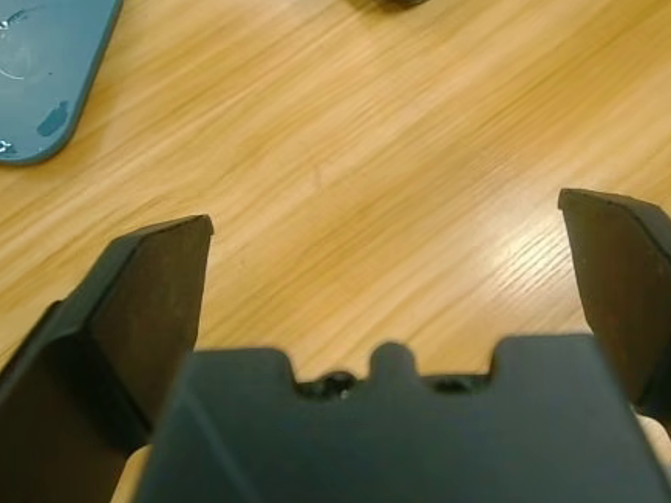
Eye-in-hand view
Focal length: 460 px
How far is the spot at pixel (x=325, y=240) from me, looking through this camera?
Maybe 30.8 cm.
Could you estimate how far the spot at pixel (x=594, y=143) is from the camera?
The camera is 30.6 cm from the spot at pixel (x=594, y=143).
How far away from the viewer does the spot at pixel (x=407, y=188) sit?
It's about 31.1 cm away.
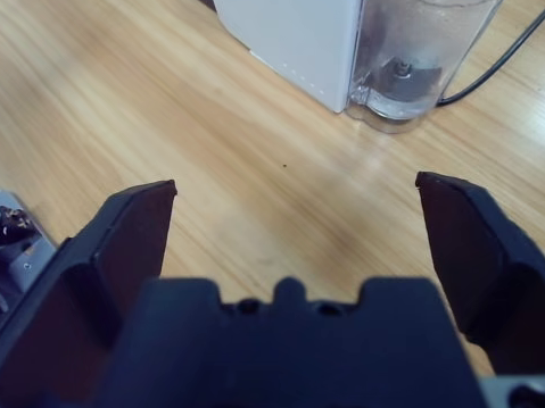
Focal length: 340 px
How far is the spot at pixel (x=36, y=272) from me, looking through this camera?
Maybe 30.1 cm.
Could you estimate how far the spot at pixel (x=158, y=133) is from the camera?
The camera is 34.4 cm from the spot at pixel (x=158, y=133).
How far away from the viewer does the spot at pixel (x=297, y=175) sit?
It's about 31.3 cm away.
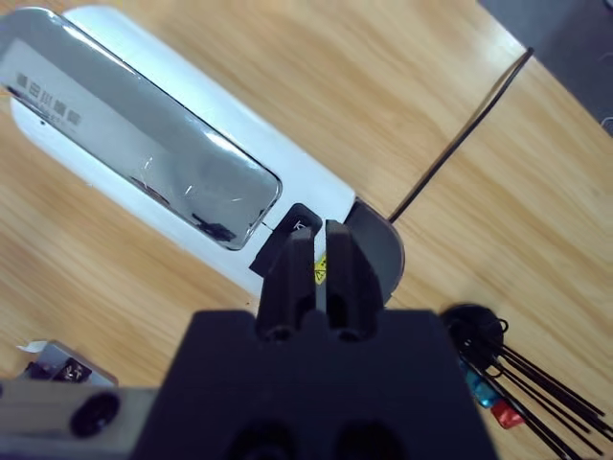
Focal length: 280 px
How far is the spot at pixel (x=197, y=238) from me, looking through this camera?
Maybe 16.7 cm.
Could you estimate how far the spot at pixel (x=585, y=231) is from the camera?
The camera is 40.6 cm from the spot at pixel (x=585, y=231).
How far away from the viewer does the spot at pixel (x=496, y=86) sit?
It's about 37.0 cm away.
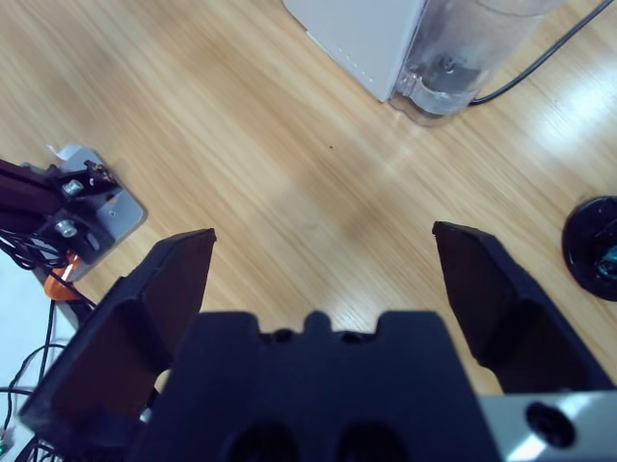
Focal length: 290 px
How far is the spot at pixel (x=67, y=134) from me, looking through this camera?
Maybe 32.1 cm.
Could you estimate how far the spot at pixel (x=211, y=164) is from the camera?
The camera is 31.4 cm from the spot at pixel (x=211, y=164).
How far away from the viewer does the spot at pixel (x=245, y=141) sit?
It's about 31.6 cm away.
